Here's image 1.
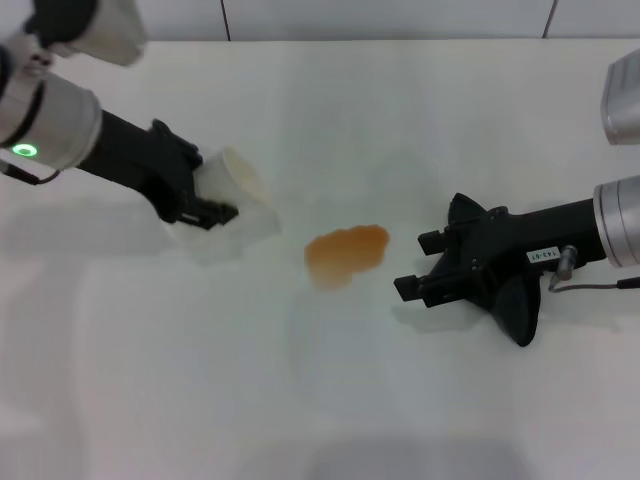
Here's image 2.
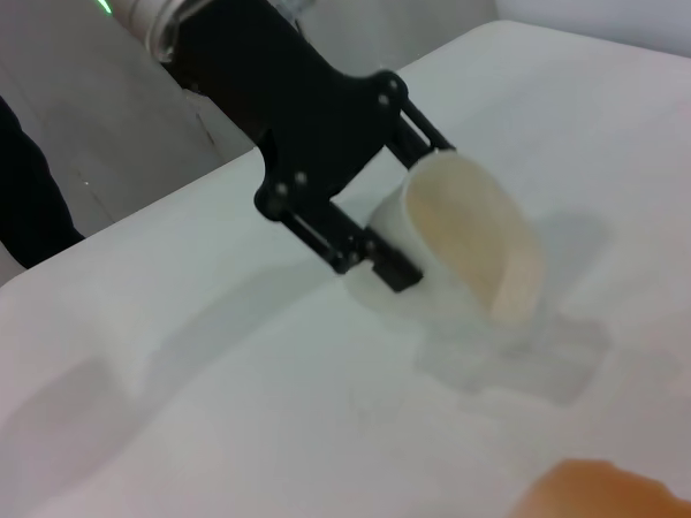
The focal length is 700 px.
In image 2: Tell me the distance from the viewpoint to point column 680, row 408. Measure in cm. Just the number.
31.8
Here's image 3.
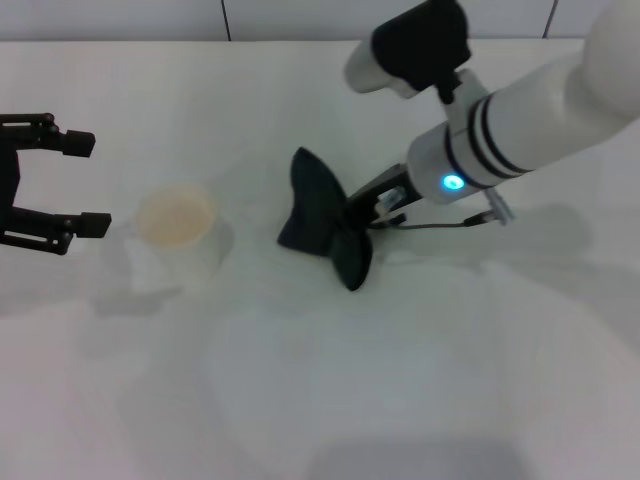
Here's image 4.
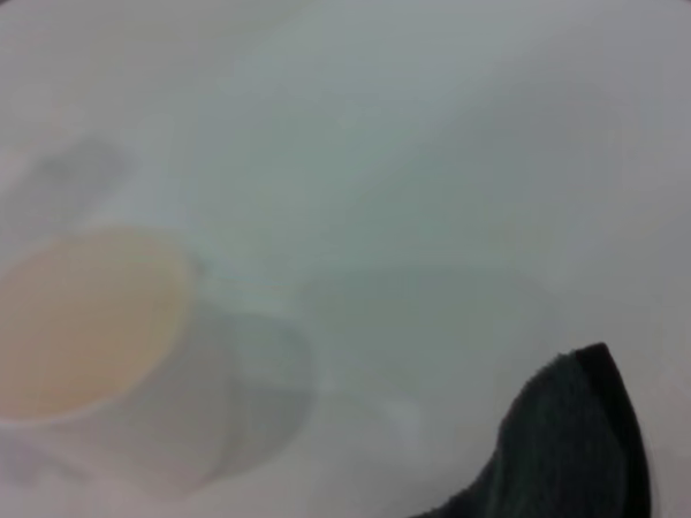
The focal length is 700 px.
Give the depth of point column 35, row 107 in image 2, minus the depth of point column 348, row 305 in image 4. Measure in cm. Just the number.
109.6
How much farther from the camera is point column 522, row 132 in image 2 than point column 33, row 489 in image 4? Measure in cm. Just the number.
28.4
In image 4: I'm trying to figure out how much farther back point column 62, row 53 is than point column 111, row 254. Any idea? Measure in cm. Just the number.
22.6
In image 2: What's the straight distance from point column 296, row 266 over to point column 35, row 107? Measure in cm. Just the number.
109.3
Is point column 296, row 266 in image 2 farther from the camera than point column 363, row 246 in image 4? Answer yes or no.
yes
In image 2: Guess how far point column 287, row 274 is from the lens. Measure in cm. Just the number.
51.4
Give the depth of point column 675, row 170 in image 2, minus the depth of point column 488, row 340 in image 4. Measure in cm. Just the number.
17.8
